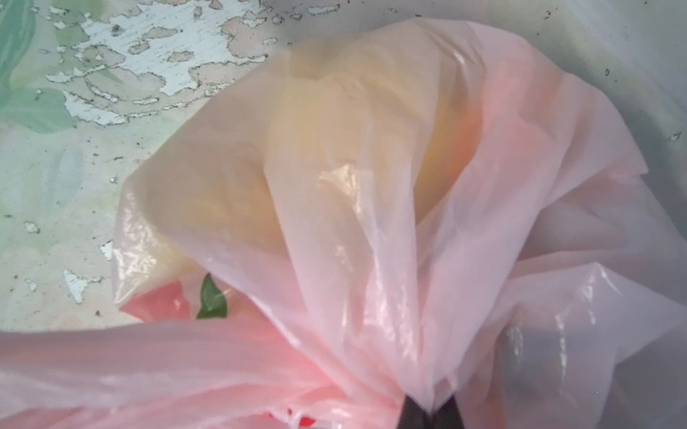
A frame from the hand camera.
how far is the point at (142, 104) from the point at (196, 63) in real life
Tell me briefly.
Approximately 34 mm.
What's the distance between the point at (655, 82) and the point at (390, 383)? Tell me briefly.
Estimated: 201 mm.
How far apart are the point at (30, 53) and the point at (686, 212) in real space, point to point? Tell me briefly.
Just about 349 mm.
Under 500 mm from the camera, the point at (196, 63)?
Yes.
